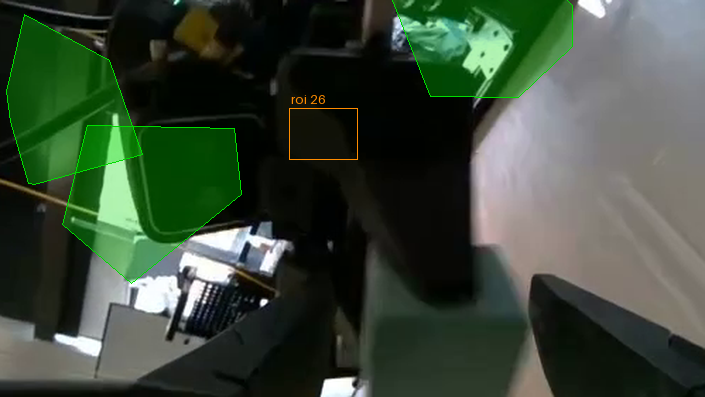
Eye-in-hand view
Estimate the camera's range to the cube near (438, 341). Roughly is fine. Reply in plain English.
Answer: I'd estimate 3 inches.
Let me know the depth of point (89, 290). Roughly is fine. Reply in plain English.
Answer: The camera is 149 inches from point (89, 290).
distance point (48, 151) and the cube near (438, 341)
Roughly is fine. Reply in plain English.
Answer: I'd say 150 inches.
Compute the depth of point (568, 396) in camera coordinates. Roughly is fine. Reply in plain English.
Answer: That's 3 inches.
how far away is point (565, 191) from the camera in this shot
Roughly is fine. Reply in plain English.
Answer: About 15 inches from the camera.
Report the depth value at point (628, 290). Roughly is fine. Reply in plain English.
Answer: Approximately 11 inches.
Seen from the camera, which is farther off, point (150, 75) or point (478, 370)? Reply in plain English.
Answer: Point (150, 75) is further away.
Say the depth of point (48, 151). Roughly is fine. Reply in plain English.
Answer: Somewhere near 128 inches.
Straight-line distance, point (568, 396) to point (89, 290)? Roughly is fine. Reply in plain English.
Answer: 172 inches
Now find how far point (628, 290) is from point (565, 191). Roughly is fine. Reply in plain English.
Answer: About 4 inches.
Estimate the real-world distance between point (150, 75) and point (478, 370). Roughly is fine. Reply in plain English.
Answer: Around 6 inches, point to point.
